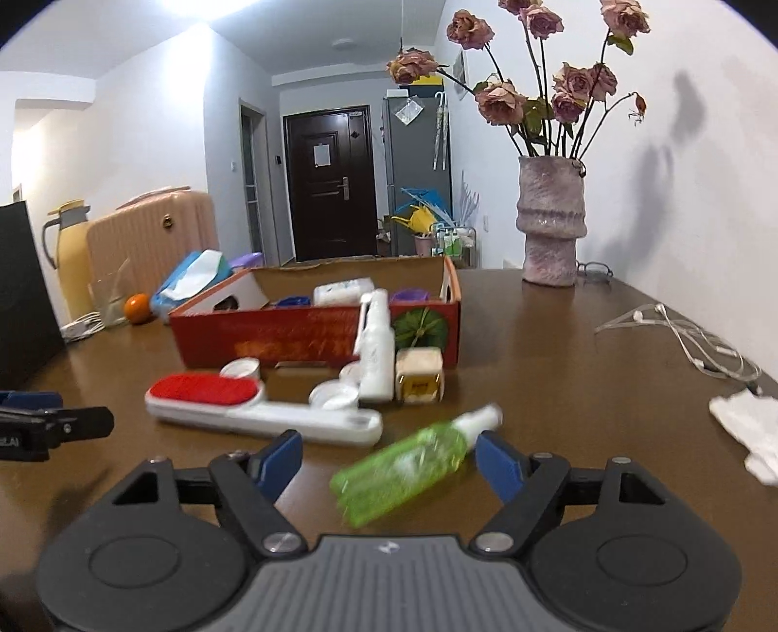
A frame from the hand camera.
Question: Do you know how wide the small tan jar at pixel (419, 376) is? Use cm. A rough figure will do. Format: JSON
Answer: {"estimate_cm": 4}

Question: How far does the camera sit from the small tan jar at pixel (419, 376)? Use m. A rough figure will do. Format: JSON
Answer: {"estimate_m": 0.30}

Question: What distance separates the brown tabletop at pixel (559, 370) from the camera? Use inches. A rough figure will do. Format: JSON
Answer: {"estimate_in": 13}

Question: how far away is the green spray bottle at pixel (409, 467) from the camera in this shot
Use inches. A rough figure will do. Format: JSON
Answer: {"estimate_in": 8}

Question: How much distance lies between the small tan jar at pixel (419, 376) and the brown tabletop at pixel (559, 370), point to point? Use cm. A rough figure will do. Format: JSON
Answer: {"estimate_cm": 15}

